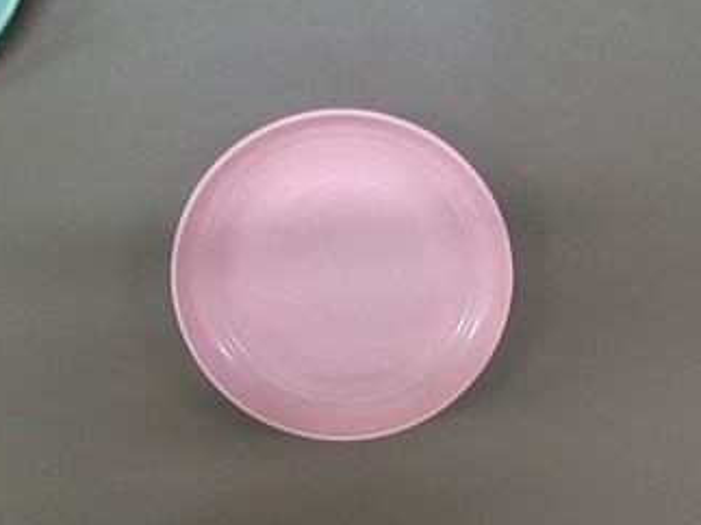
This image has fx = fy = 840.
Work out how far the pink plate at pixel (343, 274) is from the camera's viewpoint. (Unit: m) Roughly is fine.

0.51 m or so.

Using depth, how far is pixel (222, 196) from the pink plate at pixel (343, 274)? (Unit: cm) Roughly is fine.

Straight line: 8 cm.

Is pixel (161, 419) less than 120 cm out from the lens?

yes

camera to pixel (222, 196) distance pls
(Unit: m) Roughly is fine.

The camera is 0.49 m from pixel (222, 196).

